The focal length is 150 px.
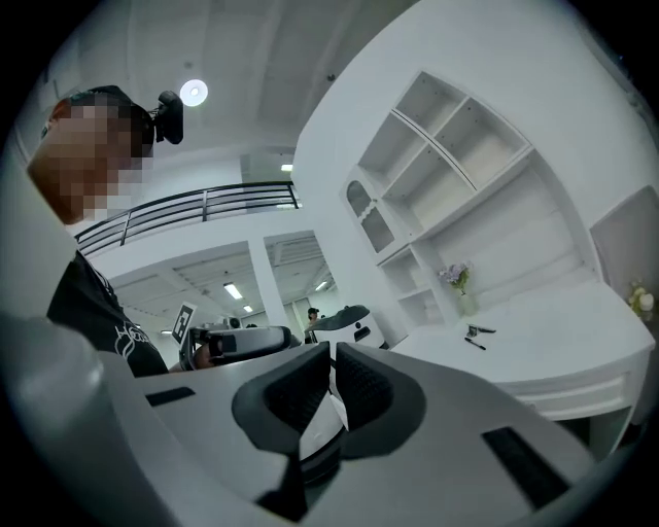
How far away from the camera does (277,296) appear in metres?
1.865

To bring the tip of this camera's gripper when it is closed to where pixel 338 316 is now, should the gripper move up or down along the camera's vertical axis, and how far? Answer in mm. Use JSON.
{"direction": "down", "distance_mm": 354}

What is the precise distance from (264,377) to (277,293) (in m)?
1.953

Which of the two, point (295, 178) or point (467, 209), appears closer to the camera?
point (467, 209)

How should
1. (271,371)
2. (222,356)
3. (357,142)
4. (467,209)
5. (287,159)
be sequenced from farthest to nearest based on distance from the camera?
(287,159)
(357,142)
(467,209)
(222,356)
(271,371)

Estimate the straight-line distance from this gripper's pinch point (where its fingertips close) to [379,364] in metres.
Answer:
0.047

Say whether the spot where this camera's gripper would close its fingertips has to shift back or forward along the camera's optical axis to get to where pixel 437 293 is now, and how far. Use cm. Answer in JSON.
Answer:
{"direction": "forward", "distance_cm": 61.2}

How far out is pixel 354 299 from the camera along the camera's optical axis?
1.884 meters

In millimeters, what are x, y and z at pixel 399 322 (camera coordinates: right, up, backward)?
(620, -508, -1312)

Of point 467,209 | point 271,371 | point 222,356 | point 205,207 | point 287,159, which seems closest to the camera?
point 271,371

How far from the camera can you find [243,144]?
8.809 ft

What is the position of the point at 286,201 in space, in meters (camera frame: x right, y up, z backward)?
(-0.874, 1.296, -2.829)

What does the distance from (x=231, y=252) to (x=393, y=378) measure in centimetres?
249.7

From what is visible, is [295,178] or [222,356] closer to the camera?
[222,356]

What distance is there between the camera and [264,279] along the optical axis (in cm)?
188.1

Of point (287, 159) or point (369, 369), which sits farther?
point (287, 159)

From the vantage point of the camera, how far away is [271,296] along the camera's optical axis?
182.8 centimetres

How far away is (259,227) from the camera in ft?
6.983

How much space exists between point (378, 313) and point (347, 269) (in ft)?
2.096

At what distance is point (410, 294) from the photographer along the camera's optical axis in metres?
0.860

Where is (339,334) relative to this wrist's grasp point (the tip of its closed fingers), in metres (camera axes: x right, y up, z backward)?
(0.068, -0.466, -1.042)

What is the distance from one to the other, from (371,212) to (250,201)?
8.215ft

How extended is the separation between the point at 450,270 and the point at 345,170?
1387mm

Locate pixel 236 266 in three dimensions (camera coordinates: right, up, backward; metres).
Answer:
(-1.935, 0.027, -2.862)

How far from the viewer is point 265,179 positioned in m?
3.496

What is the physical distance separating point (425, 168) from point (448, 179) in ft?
0.487

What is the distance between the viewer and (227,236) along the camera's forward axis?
1.881 meters
